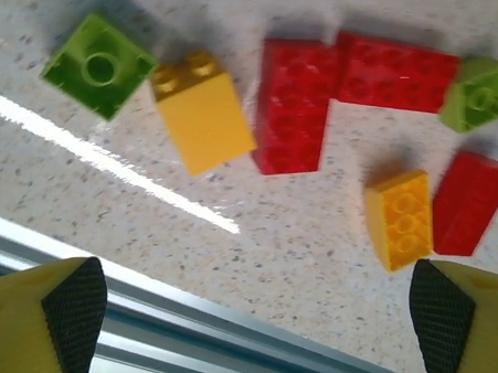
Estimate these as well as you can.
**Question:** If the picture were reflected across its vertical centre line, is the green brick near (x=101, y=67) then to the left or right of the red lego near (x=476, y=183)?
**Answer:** Right.

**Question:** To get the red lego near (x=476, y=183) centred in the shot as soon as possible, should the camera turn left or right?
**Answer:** Right.

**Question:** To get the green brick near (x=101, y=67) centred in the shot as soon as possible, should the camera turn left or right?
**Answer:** Left.

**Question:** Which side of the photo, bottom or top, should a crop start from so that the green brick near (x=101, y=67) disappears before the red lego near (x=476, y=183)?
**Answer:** Top.

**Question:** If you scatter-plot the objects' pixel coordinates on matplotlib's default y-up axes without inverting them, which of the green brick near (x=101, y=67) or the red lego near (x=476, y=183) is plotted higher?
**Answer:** The red lego.

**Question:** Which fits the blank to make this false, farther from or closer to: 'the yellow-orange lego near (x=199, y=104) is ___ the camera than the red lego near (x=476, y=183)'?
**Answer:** Farther from.

